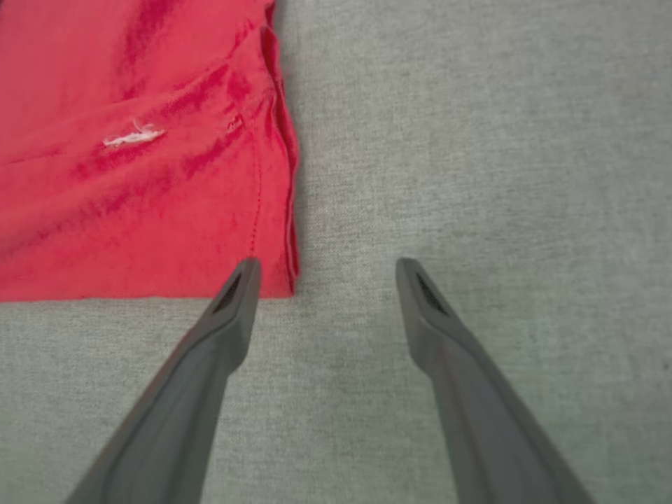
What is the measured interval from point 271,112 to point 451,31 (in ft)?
0.275

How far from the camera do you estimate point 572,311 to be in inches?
4.71

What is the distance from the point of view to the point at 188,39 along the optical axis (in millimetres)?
166

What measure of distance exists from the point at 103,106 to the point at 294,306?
139 millimetres

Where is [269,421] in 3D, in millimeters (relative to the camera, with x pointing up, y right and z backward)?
(-65, -26, -132)

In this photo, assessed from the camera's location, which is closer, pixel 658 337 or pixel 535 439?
pixel 535 439

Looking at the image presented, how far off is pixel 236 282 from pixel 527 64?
0.459 feet

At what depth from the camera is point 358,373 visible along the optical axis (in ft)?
0.422

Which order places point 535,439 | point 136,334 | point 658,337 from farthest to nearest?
point 136,334 → point 658,337 → point 535,439

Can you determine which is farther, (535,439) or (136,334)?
(136,334)

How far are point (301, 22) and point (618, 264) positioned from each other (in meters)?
0.165

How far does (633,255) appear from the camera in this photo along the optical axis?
4.69 inches

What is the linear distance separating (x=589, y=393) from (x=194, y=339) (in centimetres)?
12.7

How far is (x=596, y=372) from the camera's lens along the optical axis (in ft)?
0.382

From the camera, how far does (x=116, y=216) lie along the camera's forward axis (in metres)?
0.152

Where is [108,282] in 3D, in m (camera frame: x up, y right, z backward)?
(-0.014, -0.104, -0.151)

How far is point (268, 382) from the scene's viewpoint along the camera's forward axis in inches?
5.24

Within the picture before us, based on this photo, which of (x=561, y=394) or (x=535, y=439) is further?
(x=561, y=394)

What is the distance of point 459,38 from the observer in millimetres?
143

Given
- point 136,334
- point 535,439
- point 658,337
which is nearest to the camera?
point 535,439

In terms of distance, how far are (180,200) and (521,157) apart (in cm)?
14.1

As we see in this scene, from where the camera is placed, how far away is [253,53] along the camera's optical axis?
0.148 meters

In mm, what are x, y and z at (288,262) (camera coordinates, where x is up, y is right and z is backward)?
(-4, -19, -135)
